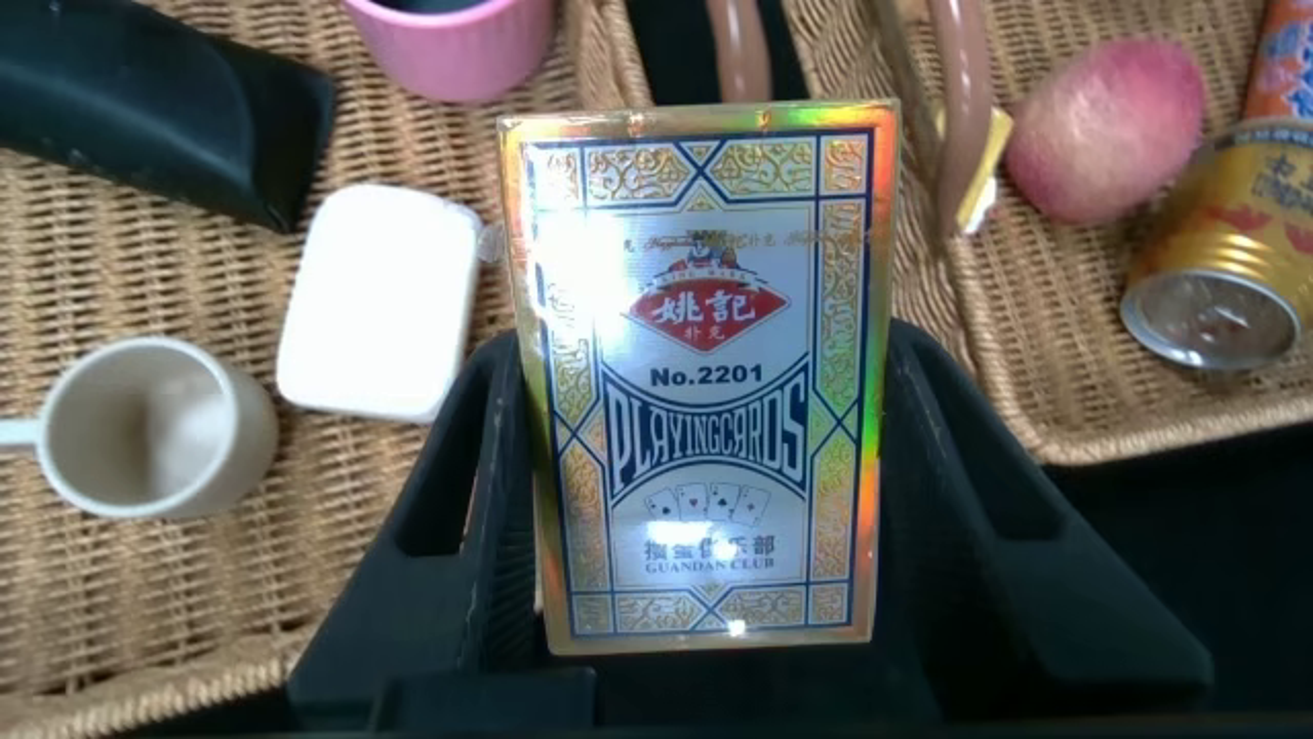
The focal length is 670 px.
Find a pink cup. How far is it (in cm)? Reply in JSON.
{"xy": [452, 37], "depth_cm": 23.9}
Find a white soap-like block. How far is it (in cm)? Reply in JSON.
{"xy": [378, 302], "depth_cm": 23.1}
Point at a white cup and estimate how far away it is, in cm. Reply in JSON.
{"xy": [136, 428], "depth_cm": 22.9}
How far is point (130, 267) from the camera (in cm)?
25.0
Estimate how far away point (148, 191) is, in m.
0.238
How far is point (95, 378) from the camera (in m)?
0.206
